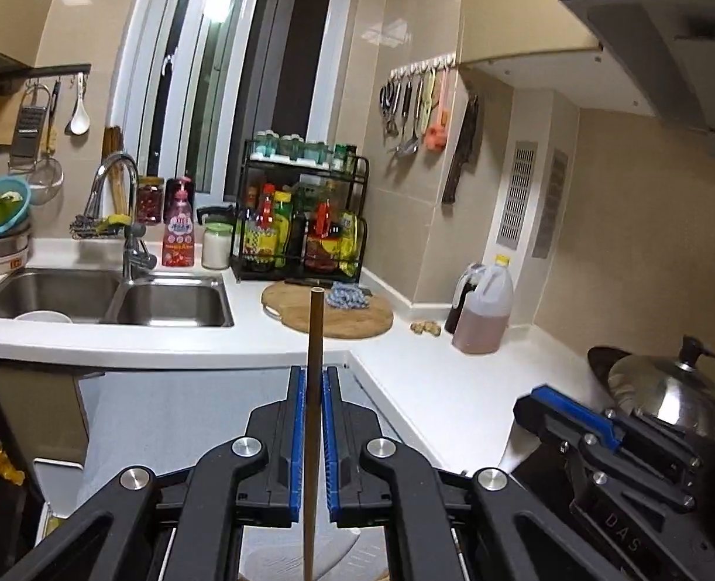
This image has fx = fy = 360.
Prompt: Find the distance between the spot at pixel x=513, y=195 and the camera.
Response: 0.908 m

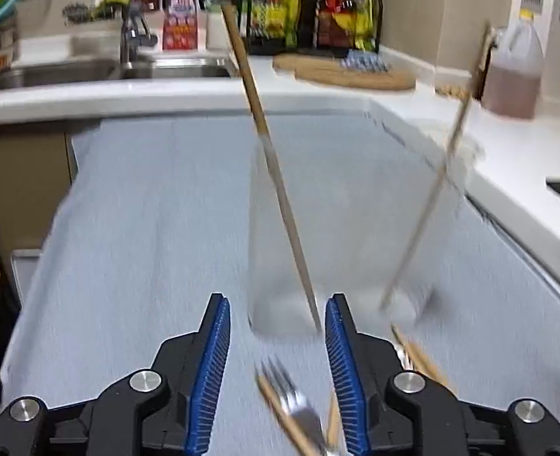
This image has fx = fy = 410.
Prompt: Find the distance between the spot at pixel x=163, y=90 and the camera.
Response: 0.694 m

